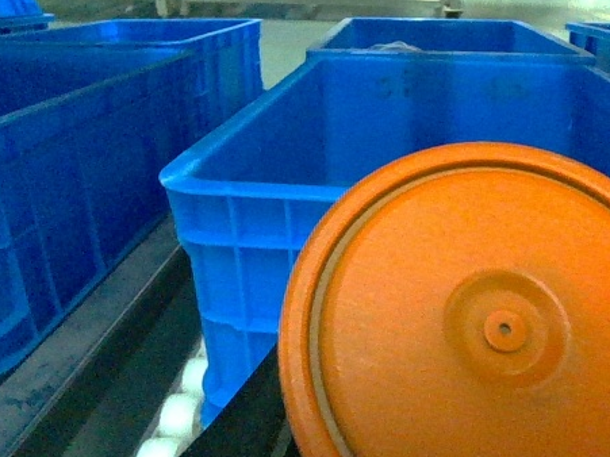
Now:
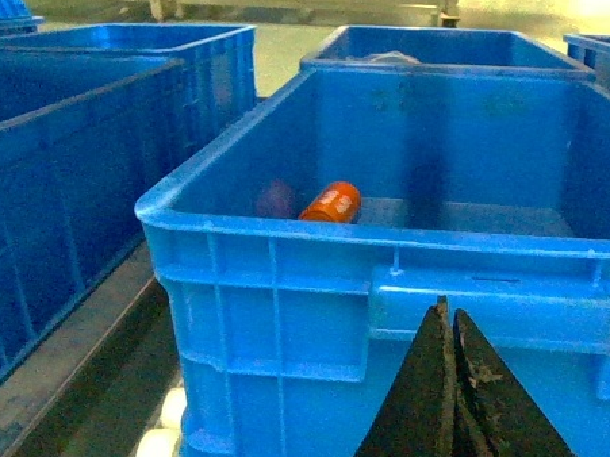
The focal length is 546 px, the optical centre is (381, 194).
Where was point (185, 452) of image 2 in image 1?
[207, 410]
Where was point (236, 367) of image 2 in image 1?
[254, 326]
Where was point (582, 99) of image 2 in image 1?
[582, 81]
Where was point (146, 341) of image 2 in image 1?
[165, 317]
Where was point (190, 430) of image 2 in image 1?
[211, 389]
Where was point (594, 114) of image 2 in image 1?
[594, 96]
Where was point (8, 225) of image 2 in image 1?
[35, 204]
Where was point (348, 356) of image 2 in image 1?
hidden
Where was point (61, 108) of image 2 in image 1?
[81, 95]
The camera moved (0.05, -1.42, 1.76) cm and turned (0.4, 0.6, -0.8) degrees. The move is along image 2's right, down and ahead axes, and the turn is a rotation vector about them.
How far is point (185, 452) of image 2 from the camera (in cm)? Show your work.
Match in image 1: (207, 410)
Lens distortion: small
Without the rotation = (207, 410) rotated by (-0.4, -0.6, 0.8) degrees = (197, 413)
Parallax in y = 413 − 452 = -39 px
Pixels from centre = 413 − 194 = 219 px
Depth = (focal length × move down − pixels from centre × move ahead) / parallax = (546 × (-1.42) − 219 × 1.76) / (-39) = (-775.32 − 385.44) / (-39) = -1160.76 / (-39) = 29.8 cm
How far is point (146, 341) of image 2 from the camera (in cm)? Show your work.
Match in image 1: (165, 317)
Lens distortion: small
Without the rotation = (165, 317) rotated by (-0.4, -0.6, 0.8) degrees = (156, 318)
Parallax in y = 318 − 341 = -23 px
Pixels from centre = 318 − 194 = 124 px
Depth = (focal length × move down − pixels from centre × move ahead) / parallax = (546 × (-1.42) − 124 × 1.76) / (-23) = (-775.32 − 218.24) / (-23) = -993.56 / (-23) = 43.2 cm
